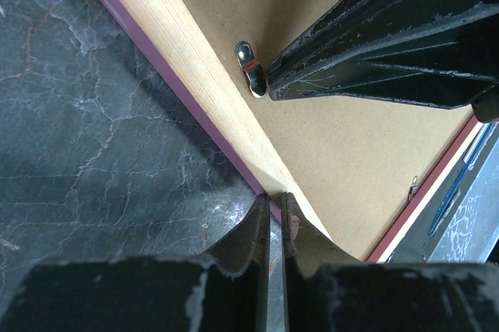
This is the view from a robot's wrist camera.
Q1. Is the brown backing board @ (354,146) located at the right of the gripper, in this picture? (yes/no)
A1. Yes

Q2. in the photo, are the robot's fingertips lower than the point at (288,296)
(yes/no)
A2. No

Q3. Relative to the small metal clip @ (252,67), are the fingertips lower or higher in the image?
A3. Lower

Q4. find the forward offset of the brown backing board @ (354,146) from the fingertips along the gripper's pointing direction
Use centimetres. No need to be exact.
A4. 5 centimetres

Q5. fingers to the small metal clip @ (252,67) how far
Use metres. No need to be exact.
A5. 0.06 metres

